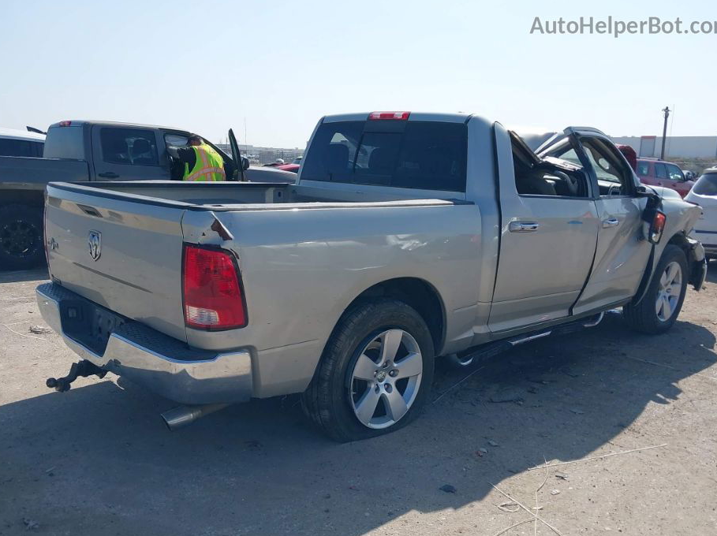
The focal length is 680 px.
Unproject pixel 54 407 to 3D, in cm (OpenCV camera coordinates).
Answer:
(-196, 90, 433)

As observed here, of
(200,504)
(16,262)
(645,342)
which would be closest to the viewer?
(200,504)

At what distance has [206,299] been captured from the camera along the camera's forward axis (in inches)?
120

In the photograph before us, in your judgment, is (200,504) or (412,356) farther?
(412,356)

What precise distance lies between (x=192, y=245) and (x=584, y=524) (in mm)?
2272

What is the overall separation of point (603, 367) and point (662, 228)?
4.49 feet

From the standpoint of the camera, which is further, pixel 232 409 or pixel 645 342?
pixel 645 342

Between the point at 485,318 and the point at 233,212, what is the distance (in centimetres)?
208

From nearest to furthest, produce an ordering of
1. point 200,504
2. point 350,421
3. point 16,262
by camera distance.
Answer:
point 200,504 < point 350,421 < point 16,262

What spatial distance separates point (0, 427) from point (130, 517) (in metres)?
1.41

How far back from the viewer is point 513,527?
3174 millimetres

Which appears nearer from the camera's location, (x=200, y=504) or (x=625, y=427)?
(x=200, y=504)

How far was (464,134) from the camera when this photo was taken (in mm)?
4498

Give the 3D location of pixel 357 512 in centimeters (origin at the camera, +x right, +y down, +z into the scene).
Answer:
(0, 118, 323)

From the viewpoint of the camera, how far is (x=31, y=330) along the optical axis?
5928 millimetres

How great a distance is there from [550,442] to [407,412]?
34.8 inches

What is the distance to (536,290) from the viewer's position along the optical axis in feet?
15.6

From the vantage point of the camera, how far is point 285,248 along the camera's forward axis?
320cm

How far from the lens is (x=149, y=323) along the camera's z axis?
3404 millimetres

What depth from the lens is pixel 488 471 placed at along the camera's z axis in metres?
3.70

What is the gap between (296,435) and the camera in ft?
13.3

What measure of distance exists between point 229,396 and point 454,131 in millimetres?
2389

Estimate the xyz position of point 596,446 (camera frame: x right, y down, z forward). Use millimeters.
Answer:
(1440, 1080, 4066)
